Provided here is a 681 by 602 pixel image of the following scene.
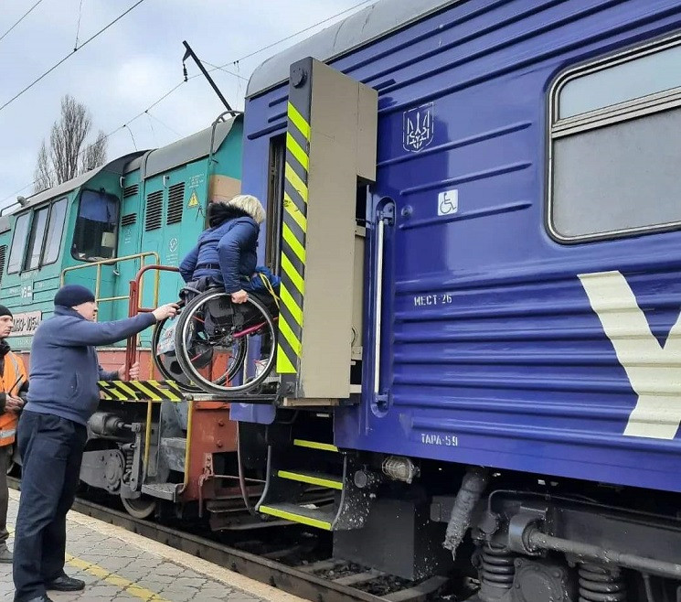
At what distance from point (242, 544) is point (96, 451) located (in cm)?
196

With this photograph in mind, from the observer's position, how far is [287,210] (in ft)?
11.6

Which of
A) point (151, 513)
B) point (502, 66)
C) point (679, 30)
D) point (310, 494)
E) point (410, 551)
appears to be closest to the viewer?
point (679, 30)

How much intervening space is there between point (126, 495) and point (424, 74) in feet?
15.8

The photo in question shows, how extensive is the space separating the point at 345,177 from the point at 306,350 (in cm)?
96

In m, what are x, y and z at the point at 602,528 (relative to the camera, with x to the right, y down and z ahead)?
(1.13, 0.97, 2.88)

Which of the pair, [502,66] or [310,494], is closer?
[502,66]

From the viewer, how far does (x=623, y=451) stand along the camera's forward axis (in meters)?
2.55

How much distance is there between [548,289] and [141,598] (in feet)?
9.80

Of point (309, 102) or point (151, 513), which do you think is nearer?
point (309, 102)

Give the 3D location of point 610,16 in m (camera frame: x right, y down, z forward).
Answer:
(1.11, -1.17, 2.76)

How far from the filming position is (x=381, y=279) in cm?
364

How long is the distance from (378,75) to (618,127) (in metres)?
1.54

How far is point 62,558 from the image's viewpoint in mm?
4137

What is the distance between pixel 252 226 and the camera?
13.2ft

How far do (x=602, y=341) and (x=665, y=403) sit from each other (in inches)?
13.0

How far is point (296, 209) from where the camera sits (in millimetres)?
3486

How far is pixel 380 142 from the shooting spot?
3.79 m

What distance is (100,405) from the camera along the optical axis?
7098 millimetres

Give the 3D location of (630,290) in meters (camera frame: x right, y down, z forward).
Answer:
(1.12, -0.04, 2.59)

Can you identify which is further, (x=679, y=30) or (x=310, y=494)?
(x=310, y=494)

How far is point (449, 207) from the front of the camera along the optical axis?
11.0ft

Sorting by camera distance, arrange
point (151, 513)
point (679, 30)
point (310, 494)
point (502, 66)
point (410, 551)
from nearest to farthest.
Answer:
point (679, 30) < point (502, 66) < point (410, 551) < point (310, 494) < point (151, 513)
